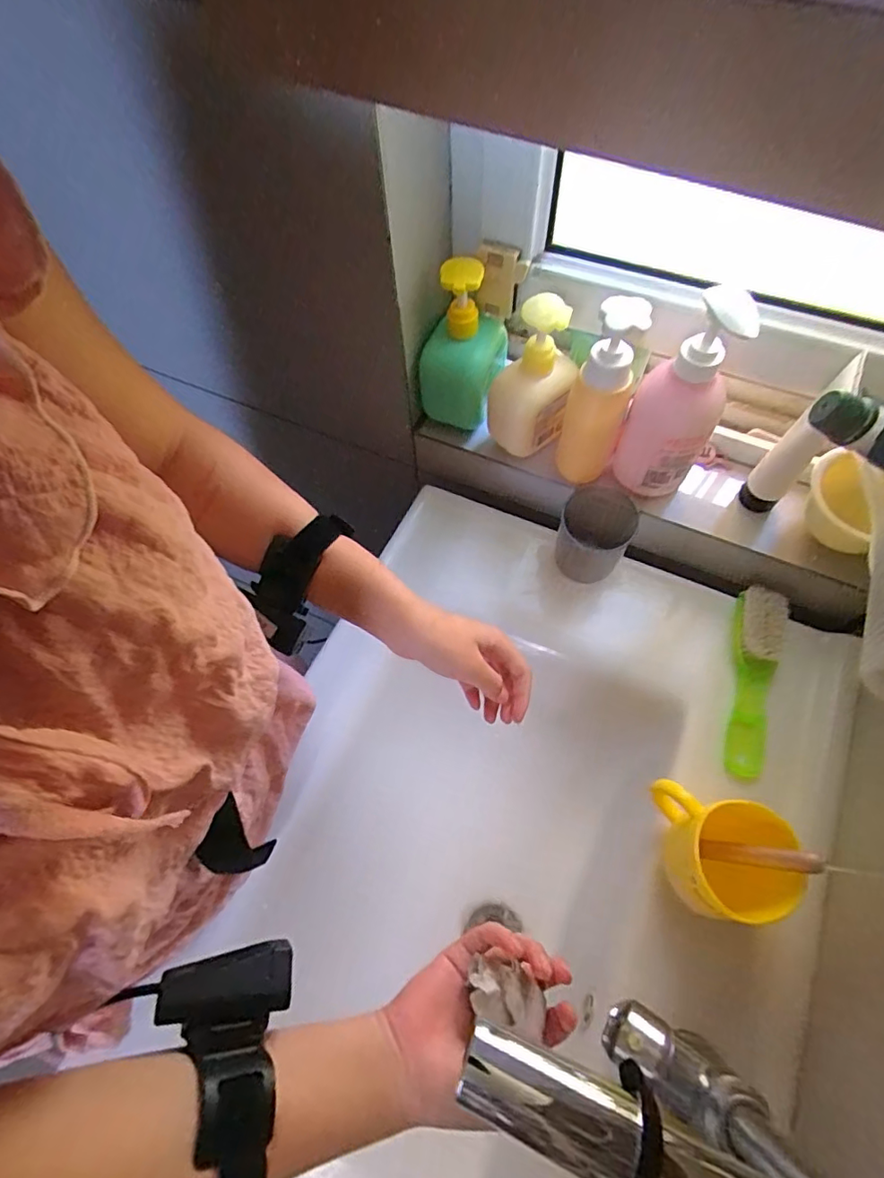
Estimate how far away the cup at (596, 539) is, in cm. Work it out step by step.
Edge pixels: (597, 482), (597, 582)
True span parallel to the image plane ≈ 10.5 cm
Apparent span = 582 − 482 = 100 px
Focal length ≈ 530 px
Distance = focal length × true span ÷ apparent span = 530 × 10.5 ÷ 100 = 55.6 cm
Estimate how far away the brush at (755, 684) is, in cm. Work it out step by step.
Edge pixels: (765, 589), (733, 780)
True span parallel to the image plane ≈ 18.4 cm
Apparent span = √((765 − 733)² + (780 − 589)²) = 194 px
Distance = focal length × true span ÷ apparent span = 530 × 18.4 ÷ 194 = 50.3 cm
